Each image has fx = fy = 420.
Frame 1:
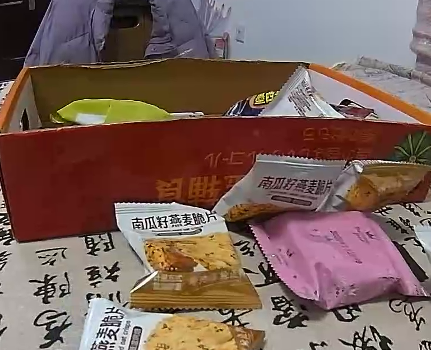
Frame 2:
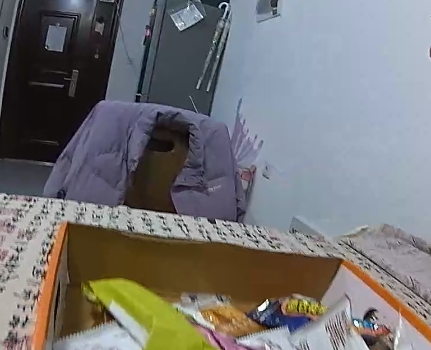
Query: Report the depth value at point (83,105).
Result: 181.6 inches
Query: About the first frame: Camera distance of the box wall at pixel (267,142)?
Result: 10.0 inches
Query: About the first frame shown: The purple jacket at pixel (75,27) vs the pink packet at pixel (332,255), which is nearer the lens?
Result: the pink packet
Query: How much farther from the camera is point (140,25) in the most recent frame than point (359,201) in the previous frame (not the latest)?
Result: 171.1 inches
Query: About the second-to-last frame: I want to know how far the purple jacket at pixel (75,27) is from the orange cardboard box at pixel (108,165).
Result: 43.9 inches
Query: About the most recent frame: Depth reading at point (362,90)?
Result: 58.4 inches
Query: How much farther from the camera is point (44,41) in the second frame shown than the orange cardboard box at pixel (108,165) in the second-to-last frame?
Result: 161.4 inches
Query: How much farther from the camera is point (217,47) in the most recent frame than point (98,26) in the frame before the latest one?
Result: 78.5 inches
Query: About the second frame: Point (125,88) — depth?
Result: 186.3 inches
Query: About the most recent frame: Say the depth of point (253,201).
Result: 88.2 inches
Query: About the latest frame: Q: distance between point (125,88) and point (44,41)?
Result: 43.1 inches
